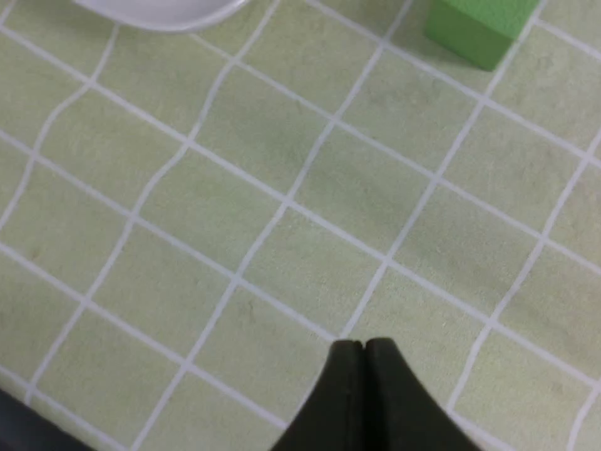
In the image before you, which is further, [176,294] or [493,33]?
[176,294]

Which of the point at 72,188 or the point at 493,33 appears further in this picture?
the point at 72,188

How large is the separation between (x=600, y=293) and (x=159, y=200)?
0.603 feet

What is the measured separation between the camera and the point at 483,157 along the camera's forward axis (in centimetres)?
23.2

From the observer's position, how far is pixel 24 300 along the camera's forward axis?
24.1 centimetres

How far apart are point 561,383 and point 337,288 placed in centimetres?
9.7

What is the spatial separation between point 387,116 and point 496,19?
5.6 cm

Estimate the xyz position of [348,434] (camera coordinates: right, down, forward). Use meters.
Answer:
(0.007, 0.029, 0.079)

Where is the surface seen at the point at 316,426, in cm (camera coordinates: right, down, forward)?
(0.2, 2.9, 8.1)

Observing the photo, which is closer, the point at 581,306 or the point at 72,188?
the point at 581,306

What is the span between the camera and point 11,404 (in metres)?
0.235

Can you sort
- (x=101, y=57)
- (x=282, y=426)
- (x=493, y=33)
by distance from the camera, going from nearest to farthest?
(x=493, y=33)
(x=282, y=426)
(x=101, y=57)

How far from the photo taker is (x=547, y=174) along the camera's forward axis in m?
0.229

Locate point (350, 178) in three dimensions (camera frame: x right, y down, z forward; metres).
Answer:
(0.021, -0.019, 0.235)

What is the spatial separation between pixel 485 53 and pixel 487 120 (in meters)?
0.027

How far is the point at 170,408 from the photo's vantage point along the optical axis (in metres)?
0.231

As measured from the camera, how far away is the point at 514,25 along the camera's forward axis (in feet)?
0.660

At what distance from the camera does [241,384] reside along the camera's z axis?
0.230 m

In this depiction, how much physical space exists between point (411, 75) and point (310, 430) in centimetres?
18.8

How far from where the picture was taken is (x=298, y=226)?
23.5 centimetres

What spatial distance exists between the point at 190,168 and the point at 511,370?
0.507ft

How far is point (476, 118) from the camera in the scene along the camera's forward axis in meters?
0.234

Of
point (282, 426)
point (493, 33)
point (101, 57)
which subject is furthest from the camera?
point (101, 57)
